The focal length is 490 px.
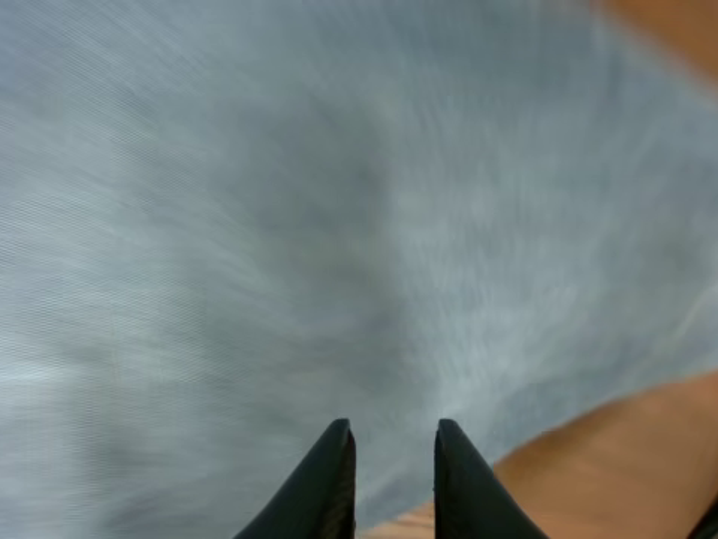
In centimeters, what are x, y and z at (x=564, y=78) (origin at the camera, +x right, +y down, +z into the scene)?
(8.3, -7.7, 18.9)

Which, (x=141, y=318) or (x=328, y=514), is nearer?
(x=328, y=514)

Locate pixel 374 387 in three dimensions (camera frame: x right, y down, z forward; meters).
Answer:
(0.007, 0.050, 0.205)

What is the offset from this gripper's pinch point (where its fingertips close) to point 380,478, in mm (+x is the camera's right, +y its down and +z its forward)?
(4, 65, 134)

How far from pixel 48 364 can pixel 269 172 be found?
8.4 cm

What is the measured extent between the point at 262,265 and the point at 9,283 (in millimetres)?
67

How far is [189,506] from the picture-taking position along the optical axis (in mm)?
187

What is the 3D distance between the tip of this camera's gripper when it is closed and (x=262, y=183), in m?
0.09

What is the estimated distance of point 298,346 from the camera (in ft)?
0.59

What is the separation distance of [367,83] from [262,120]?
1.41 inches

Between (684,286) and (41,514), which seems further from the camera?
(684,286)

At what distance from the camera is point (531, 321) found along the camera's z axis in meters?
0.24

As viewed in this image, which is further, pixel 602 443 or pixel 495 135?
pixel 602 443

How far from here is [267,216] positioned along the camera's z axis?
0.516 ft

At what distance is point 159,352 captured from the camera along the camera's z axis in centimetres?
15.9

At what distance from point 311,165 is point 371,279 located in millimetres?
50

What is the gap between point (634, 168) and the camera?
0.750 ft

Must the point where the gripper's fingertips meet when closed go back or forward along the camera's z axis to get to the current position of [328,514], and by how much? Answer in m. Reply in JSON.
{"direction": "back", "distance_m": 0.023}

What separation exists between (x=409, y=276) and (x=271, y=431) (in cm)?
8.0

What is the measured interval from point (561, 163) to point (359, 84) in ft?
0.34

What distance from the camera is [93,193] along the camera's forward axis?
0.13 meters

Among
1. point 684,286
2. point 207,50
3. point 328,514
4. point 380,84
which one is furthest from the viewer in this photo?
point 684,286

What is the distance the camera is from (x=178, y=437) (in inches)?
6.83

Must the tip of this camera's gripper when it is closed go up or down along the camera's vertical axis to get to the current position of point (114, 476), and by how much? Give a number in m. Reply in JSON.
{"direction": "down", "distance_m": 0.036}

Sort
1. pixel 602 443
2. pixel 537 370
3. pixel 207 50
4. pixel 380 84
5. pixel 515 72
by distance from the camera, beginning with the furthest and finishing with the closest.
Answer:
pixel 602 443 > pixel 537 370 > pixel 515 72 > pixel 380 84 > pixel 207 50

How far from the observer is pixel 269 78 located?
0.14 metres

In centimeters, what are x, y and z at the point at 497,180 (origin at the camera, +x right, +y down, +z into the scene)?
(5.6, -3.6, 19.3)
